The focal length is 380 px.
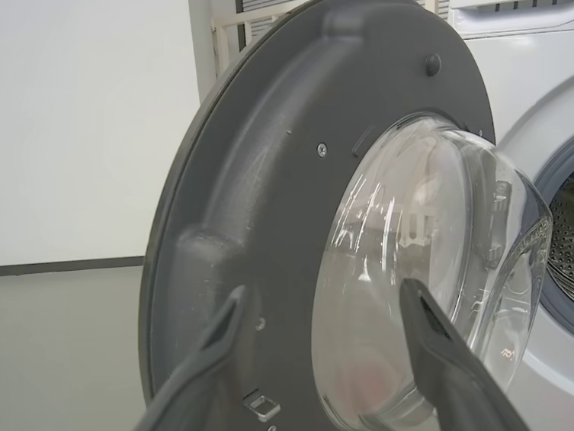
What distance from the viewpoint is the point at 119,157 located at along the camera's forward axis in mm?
1511

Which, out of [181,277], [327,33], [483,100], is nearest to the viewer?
[181,277]

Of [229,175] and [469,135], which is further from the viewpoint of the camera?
[469,135]

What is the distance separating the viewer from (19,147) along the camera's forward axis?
4.632ft

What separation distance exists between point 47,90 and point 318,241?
1515 mm

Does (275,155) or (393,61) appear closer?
(275,155)

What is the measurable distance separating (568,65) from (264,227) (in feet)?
1.397

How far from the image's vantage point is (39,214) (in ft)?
4.760

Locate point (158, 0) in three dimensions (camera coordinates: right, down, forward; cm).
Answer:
(-44.4, -74.9, 135.3)

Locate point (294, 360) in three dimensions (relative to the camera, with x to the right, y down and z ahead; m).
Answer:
(0.005, 0.086, 0.217)

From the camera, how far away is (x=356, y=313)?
0.739 feet

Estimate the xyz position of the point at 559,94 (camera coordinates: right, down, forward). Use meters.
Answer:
(0.329, -0.149, 0.405)

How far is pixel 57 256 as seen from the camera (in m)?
1.520

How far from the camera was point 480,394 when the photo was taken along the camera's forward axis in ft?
0.194

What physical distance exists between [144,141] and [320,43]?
1.412 m

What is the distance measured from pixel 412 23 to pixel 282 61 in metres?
0.112

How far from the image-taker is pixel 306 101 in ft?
0.645

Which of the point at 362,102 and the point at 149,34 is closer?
the point at 362,102

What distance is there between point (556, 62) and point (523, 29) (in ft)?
0.187

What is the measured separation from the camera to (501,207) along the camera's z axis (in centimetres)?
26.9

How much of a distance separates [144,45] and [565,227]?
4.733 feet

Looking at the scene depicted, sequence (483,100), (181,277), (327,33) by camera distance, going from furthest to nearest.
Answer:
(483,100) > (327,33) > (181,277)

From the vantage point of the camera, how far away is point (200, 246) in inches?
7.06
